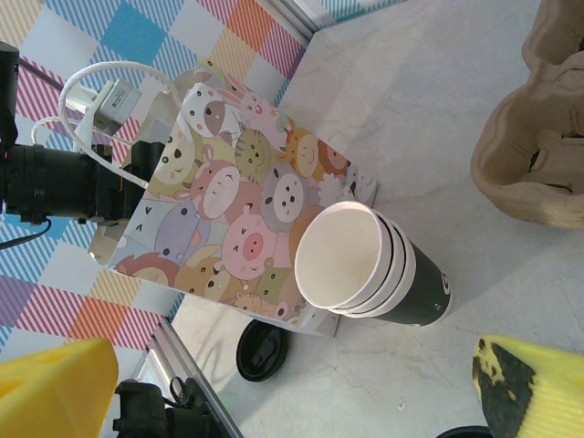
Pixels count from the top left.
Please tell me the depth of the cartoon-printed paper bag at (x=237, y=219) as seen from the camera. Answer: Approximately 32.8 centimeters.
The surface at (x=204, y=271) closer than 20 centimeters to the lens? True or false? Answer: false
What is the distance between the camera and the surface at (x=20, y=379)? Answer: Maybe 6.9 centimeters.
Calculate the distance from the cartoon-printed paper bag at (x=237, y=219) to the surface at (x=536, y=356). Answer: Just about 27.2 centimeters.
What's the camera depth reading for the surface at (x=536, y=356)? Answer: Its depth is about 7.6 centimeters.
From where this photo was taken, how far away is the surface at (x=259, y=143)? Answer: 34.4 centimeters from the camera.
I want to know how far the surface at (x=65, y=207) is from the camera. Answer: Roughly 27.9 centimeters.
